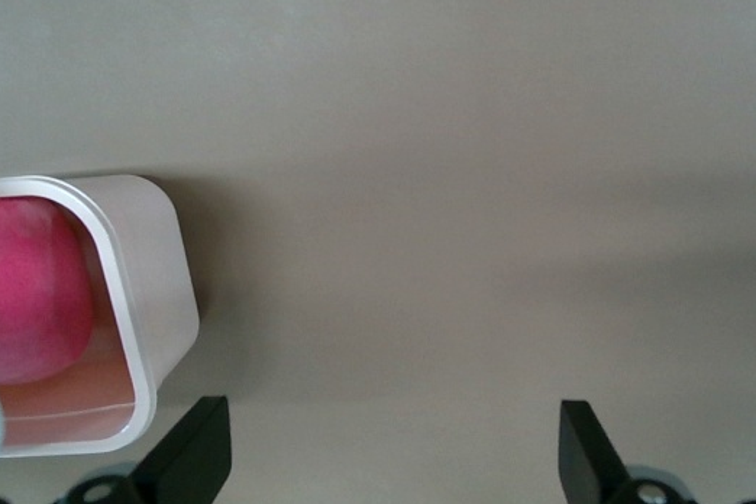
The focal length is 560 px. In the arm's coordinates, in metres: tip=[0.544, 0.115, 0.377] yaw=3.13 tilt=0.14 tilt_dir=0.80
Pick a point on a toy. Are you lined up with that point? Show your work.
Toy: at (26, 288)
Going straight down, the gripper lands at: (460, 187)
Error right in the image ≈ -0.342 m
Error up in the image ≈ -0.060 m
Image right, in the arm's axes = (cos(yaw), sin(yaw)) = (cos(3.13), sin(3.13)) = (-1.000, 0.012)
Image up, in the arm's axes = (-sin(yaw), cos(yaw)) = (-0.012, -1.000)
Move = error right × image right + error up × image up = -0.342 × (-1.000, 0.012) + (-0.060) × (-0.012, -1.000) = (0.343, 0.056) m
New position = tip + move = (0.544, 0.115) + (0.343, 0.056) = (0.887, 0.171) m
Length of the move = √(0.343² + 0.056²) = 0.348 m
Lined up (within 0.02 m)? 0.348 ≥ 0.02, so no
